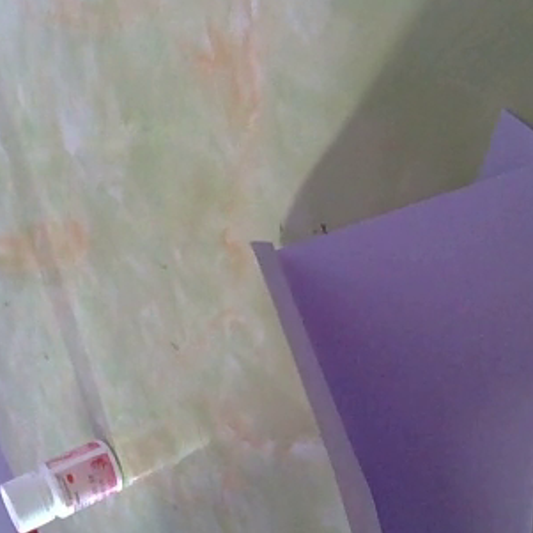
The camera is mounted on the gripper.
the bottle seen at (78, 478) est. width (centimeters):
2.7
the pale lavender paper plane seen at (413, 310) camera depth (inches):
4.8
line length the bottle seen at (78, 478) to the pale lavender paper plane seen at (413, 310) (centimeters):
26.8
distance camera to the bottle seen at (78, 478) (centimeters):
33.4
